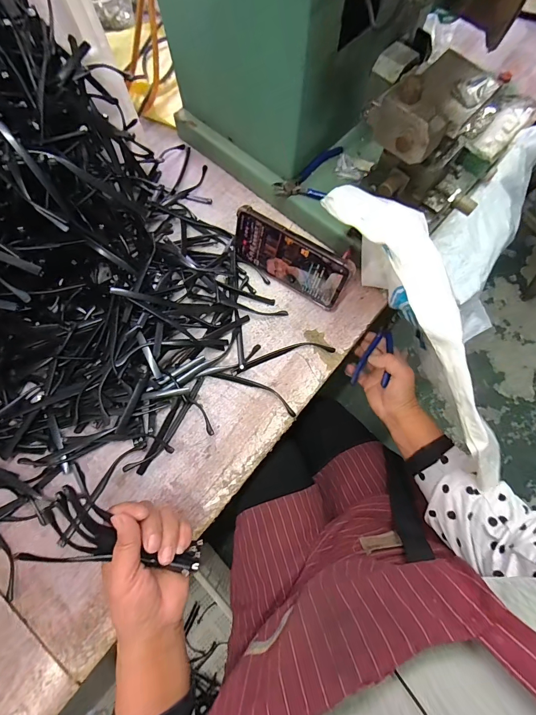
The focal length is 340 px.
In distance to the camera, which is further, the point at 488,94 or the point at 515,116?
the point at 515,116

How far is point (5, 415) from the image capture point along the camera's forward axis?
1.334 feet

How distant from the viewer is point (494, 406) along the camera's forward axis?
1.175m

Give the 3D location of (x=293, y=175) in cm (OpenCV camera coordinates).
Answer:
(3.6, -25.4, 47.6)

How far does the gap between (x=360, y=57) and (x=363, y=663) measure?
24.07 inches

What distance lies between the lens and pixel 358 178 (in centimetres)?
48.1

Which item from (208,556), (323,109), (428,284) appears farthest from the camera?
(208,556)

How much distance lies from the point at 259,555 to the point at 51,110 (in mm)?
565

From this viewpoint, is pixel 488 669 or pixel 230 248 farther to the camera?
pixel 230 248

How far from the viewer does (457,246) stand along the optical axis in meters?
0.487

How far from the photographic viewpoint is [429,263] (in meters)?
0.311

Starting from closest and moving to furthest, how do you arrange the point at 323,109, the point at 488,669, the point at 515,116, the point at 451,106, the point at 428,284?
the point at 488,669 → the point at 428,284 → the point at 451,106 → the point at 323,109 → the point at 515,116

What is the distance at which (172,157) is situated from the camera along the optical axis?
21.76 inches

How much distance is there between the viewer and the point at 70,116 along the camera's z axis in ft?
1.181

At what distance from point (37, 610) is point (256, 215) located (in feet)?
1.661

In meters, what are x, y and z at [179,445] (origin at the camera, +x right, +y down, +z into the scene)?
(-0.107, 0.106, 0.410)

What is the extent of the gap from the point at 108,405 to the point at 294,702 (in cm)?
32.4

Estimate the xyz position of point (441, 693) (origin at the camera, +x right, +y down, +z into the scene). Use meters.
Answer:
(0.094, 0.181, 0.183)

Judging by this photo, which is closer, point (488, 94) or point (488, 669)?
point (488, 669)

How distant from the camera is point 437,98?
0.341 meters

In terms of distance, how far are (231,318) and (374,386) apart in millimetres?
229

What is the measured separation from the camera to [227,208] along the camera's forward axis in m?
0.521

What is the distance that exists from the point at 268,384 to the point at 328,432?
0.607 feet
